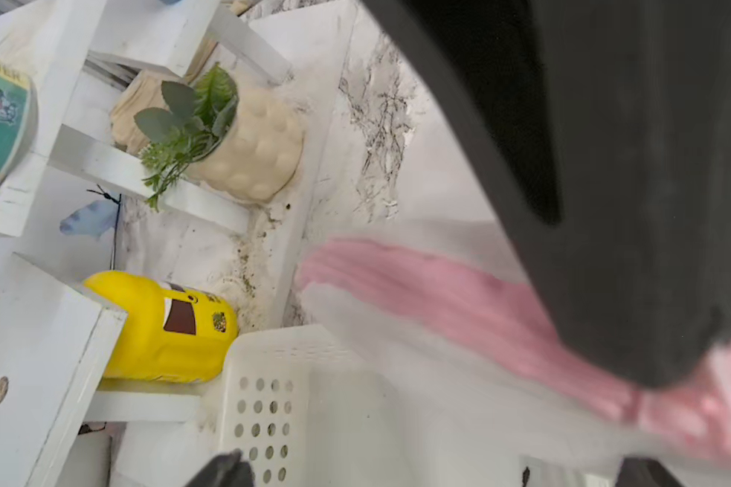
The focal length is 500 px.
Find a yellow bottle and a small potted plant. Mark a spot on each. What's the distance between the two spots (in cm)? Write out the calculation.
Yellow bottle: at (182, 326), depth ≈ 39.4 cm
Small potted plant: at (227, 137), depth ≈ 41.7 cm
Gap in the image plane ≈ 14.4 cm
Depth gap = 41.7 - 39.4 = 2.3 cm
Distance = √(gap in the image plane² + depth gap²) = √(14.4² + 2.3²) = 14.6 cm
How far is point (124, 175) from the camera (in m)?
0.383
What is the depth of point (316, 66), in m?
0.527
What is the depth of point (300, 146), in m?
0.486
